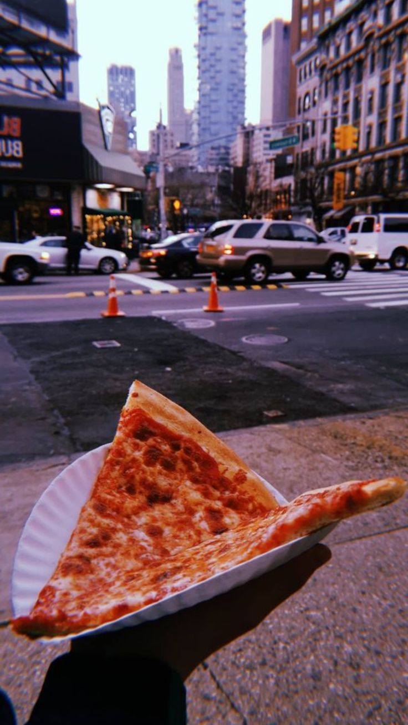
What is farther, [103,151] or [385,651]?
[103,151]

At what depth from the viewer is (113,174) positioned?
100ft

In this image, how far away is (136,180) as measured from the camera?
33938 millimetres

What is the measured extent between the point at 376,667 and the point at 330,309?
1134cm

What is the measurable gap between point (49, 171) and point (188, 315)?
1849 cm

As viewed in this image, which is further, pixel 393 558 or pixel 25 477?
pixel 25 477

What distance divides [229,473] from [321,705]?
1324 millimetres

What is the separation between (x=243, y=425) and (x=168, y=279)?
16.4m

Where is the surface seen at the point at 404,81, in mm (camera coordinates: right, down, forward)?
(17928, -25168, 52281)

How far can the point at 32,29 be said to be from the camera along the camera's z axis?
30.7 metres

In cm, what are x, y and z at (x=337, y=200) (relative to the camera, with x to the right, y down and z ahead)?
(1217, -1469, 5312)

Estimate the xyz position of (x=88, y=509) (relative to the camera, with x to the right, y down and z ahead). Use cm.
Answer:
(-21, 27, 105)

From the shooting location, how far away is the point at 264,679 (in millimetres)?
2154

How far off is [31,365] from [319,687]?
20.3ft

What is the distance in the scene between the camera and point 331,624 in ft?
8.09

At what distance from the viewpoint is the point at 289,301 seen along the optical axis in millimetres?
14227

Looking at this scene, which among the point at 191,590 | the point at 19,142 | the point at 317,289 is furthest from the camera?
the point at 19,142

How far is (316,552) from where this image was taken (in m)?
0.87

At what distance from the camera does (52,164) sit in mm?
27312

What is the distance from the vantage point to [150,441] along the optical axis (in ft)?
3.91

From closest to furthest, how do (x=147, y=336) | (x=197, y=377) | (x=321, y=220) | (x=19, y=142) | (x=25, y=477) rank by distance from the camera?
(x=25, y=477)
(x=197, y=377)
(x=147, y=336)
(x=19, y=142)
(x=321, y=220)

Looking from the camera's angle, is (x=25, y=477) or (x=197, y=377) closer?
(x=25, y=477)

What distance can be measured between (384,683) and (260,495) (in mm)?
1431
